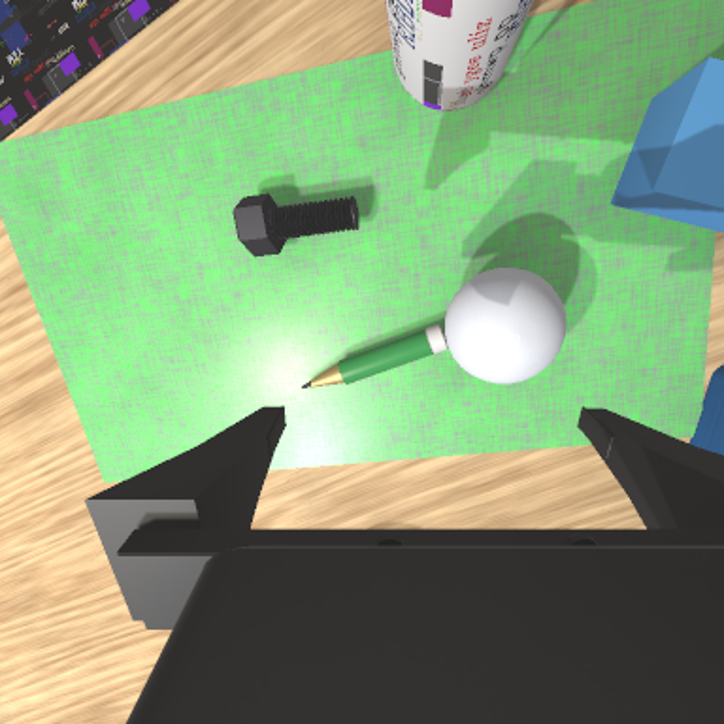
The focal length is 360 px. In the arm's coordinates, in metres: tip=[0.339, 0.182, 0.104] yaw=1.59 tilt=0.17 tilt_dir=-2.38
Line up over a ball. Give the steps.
Ball: pixel (506, 325)
Spot straight below the gripper: (428, 346)
Error right in the image ~ 0.036 m
Error up in the image ~ 0.023 m
Image right, in the arm's axes = (cos(yaw), sin(yaw)) = (cos(1.59), sin(1.59)) = (-0.019, 1.000)
Image up, in the arm's axes = (-sin(yaw), cos(yaw)) = (-1.000, -0.019)
Move = error right * image right + error up * image up = 0.036 * (-0.019, 1.000) + 0.023 * (-1.000, -0.019) = (-0.024, 0.036) m
Goal = tip + move = (0.339, 0.182) + (-0.024, 0.036) = (0.315, 0.218) m
Distance to move = sqrt((-0.024)**2 + 0.036**2) = 0.043 m
Lined up before moving (within 0.02 m)? 0.043 >= 0.02, so no
